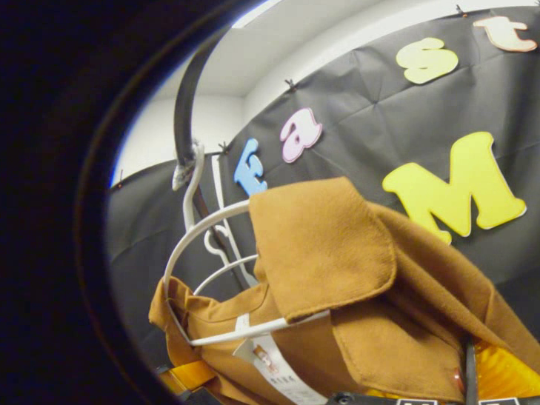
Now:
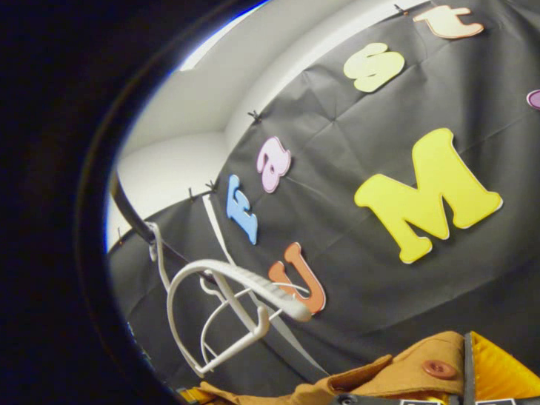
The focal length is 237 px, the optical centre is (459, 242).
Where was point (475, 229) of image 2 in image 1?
[496, 231]
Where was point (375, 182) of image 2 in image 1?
[408, 170]
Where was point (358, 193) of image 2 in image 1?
[387, 178]
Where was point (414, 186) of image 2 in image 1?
[446, 180]
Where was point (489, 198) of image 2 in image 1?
[514, 204]
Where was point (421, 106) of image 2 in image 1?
[466, 108]
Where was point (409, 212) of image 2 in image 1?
[435, 205]
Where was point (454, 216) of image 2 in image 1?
[478, 216]
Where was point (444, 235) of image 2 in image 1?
[465, 232]
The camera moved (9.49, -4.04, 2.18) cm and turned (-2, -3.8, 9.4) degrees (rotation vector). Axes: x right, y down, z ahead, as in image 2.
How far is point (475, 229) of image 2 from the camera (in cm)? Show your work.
Same point in image 1: (496, 231)
Lens distortion: small
Without the rotation = (496, 231) rotated by (2, 3.8, -9.4) degrees = (509, 215)
Disparity in x = 509 - 475 = 34 px
Pixels from centre = 509 - 459 = 50 px
Depth = (focal length × move right - pixels from centre × move ahead) / disparity = (237 × 9.49 - 50 × 2.18) / 34 = (2249.13 - 109) / 34 = 2140.13 / 34 = 62.9 cm
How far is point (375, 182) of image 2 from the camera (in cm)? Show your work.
Same point in image 1: (408, 170)
Lens distortion: too large to triangulate
Estimated depth ≈ 63.3 cm
